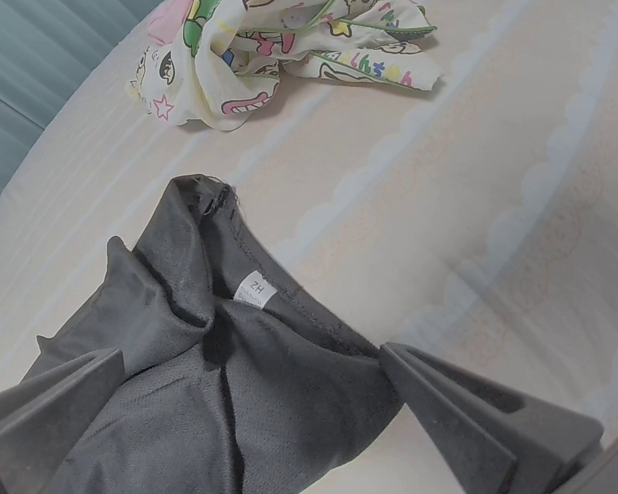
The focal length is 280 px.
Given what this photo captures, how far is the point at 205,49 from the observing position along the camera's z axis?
13.6 centimetres

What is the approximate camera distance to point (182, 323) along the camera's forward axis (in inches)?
4.76

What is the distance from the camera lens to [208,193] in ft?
0.576

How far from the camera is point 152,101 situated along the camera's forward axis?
0.686ft

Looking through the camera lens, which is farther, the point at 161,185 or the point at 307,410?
the point at 161,185

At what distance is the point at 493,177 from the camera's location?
12.5cm

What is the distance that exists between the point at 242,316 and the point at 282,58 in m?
0.174

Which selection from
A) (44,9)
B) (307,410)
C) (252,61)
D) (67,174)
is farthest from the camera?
(44,9)

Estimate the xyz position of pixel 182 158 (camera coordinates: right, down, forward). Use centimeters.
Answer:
(-11.2, -7.9, 22.6)

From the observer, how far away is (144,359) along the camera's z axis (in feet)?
0.402

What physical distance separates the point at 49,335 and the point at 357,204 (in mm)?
326

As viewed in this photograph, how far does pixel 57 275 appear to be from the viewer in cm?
24.9

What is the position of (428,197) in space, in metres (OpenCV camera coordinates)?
(0.059, -0.023, 0.135)

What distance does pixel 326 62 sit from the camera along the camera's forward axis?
169 mm

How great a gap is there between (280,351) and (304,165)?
110 mm

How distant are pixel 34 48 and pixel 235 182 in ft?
5.145

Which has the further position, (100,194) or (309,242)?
(100,194)

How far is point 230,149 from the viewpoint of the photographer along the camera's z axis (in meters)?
0.205

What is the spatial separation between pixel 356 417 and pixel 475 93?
0.175m

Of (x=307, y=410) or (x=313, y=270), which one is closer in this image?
(x=307, y=410)

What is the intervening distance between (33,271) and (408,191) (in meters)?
0.479

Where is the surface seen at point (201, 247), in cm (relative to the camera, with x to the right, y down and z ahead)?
(-6.1, 0.1, 15.2)

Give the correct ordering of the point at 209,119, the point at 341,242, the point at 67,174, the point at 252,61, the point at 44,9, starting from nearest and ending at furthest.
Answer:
the point at 341,242
the point at 252,61
the point at 209,119
the point at 67,174
the point at 44,9
